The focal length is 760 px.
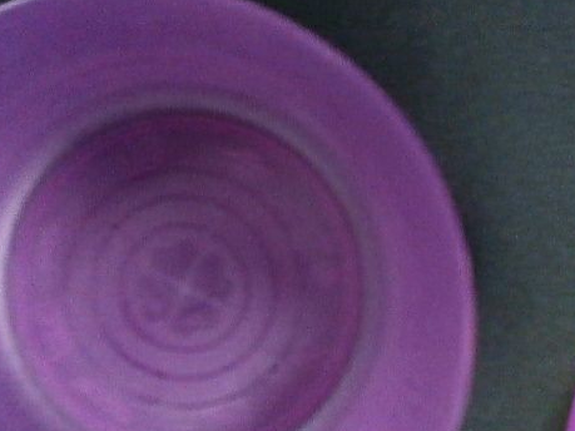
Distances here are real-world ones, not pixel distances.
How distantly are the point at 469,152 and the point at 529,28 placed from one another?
1.27 inches

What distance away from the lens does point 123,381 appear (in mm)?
182

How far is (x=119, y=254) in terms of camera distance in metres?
0.182

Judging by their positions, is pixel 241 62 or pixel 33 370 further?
pixel 33 370

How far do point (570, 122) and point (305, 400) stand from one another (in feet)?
0.297

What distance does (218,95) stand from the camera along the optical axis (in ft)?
0.569

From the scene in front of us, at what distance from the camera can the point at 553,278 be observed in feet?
0.588

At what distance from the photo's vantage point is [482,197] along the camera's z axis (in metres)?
0.180

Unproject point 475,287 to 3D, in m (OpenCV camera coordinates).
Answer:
(0.045, 0.017, 0.180)

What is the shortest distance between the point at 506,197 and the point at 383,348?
47mm

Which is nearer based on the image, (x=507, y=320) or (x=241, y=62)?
(x=241, y=62)

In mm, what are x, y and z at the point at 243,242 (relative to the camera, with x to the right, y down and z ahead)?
(-10, 6, 180)

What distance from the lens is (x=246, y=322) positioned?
180 mm

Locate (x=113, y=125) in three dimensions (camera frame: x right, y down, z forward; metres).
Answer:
(-0.040, -0.021, 0.179)

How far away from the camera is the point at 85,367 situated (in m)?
0.182

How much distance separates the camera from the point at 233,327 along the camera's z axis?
180 mm

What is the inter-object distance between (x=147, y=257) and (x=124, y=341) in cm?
2.1

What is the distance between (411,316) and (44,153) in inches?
3.59

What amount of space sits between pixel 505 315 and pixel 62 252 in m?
0.106

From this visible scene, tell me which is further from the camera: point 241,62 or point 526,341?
point 526,341

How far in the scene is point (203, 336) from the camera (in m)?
0.181
